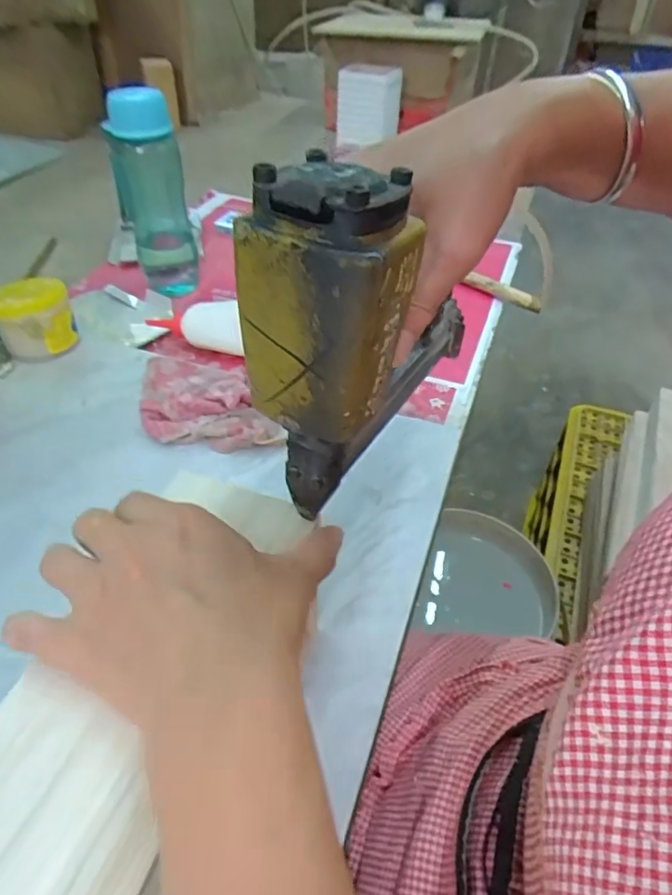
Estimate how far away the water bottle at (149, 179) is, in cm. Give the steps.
Opposite edges: (130, 85), (174, 297)
Physical size ~ 27.5 cm
Size in pixels = sqrt((174 - 130)**2 + (297 - 85)**2) = 217 px
Focal length ~ 560 px
Depth = focal length * physical size / size in pixels = 560 * 27.5 / 217 = 71.0 cm
